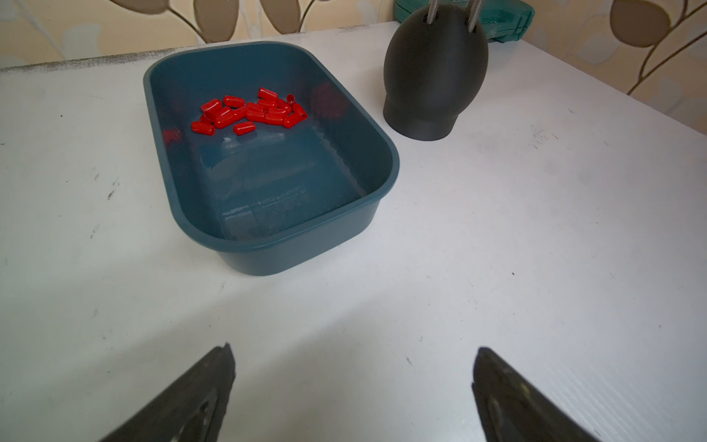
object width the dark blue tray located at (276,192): 6.4 inches
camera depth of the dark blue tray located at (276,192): 9.7 inches
